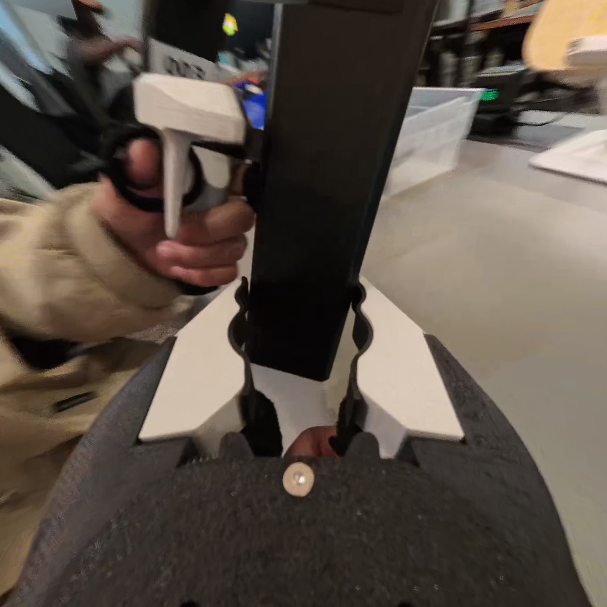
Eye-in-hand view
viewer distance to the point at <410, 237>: 32.4 centimetres
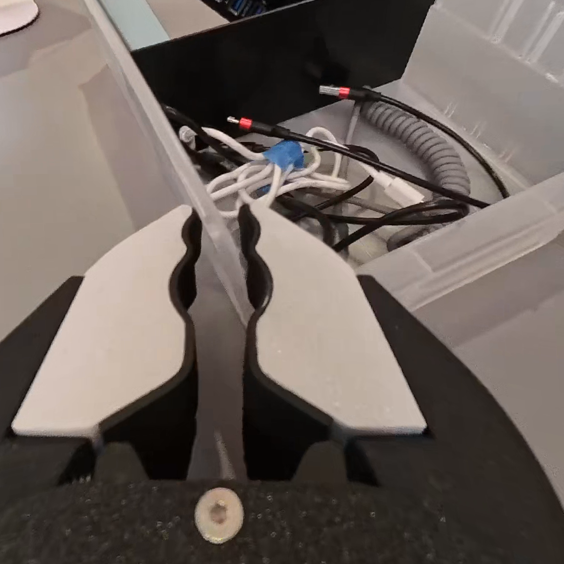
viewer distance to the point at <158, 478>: 16.0 centimetres
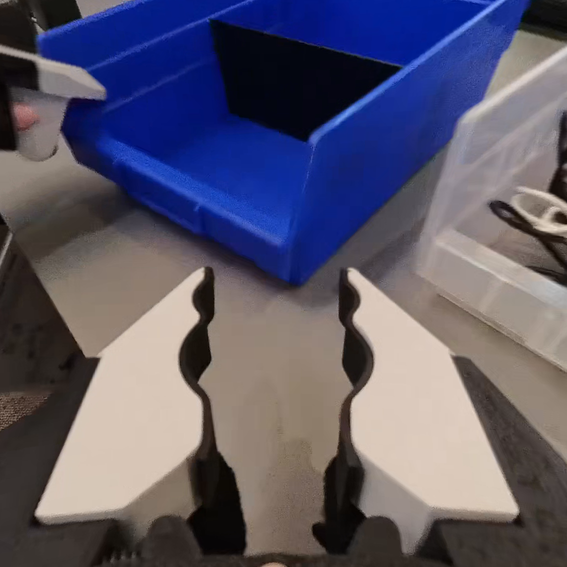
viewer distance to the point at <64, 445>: 7.0 centimetres
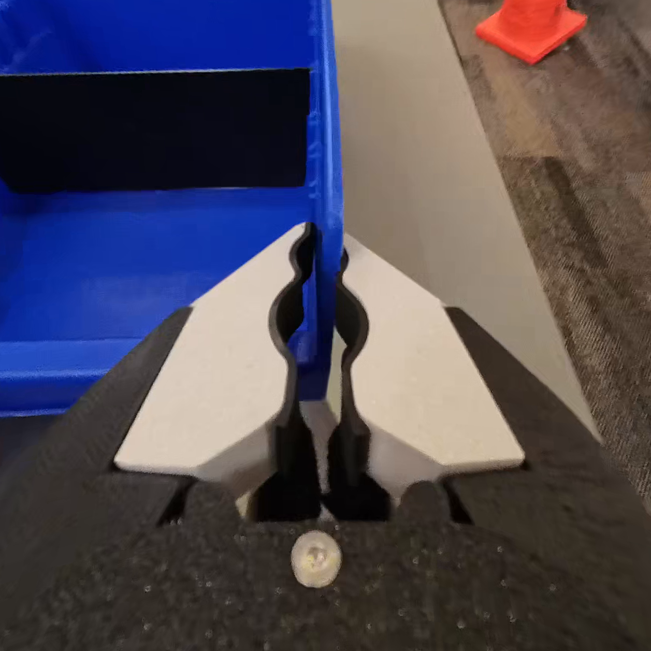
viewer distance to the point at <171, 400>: 7.6 centimetres
